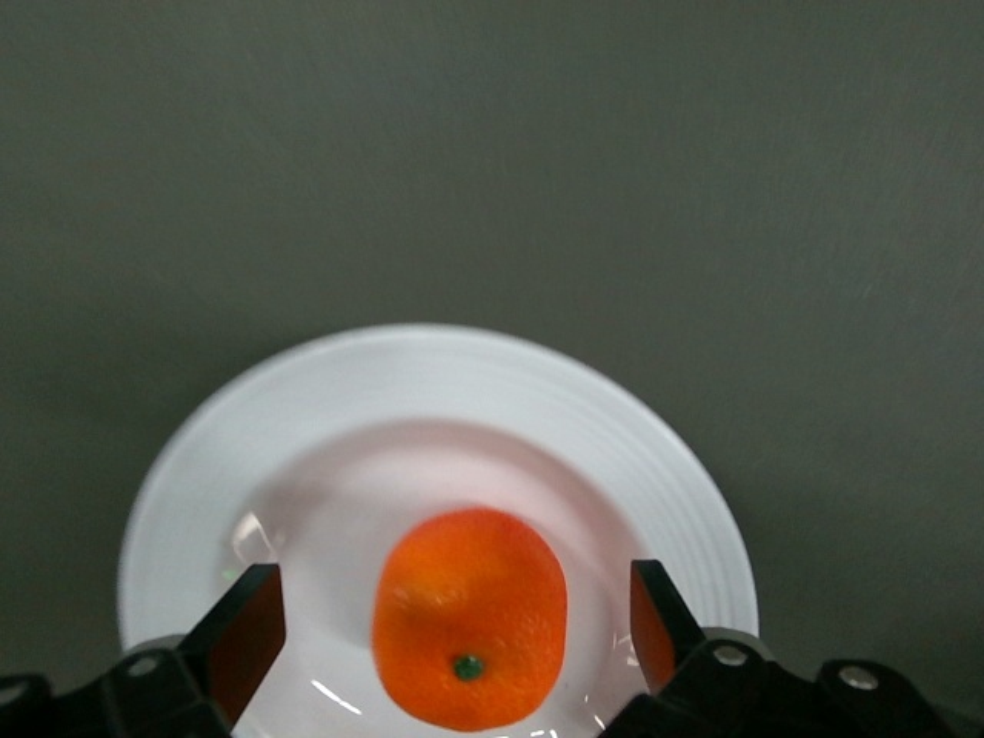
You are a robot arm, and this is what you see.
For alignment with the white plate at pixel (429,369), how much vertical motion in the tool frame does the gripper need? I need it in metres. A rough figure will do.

up 0.06 m

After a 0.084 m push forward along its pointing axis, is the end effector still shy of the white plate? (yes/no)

no

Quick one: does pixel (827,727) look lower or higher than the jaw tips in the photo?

lower

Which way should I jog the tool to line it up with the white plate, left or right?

left

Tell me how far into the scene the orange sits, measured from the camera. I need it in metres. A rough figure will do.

0.17 m

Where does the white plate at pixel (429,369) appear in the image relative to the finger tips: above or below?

above

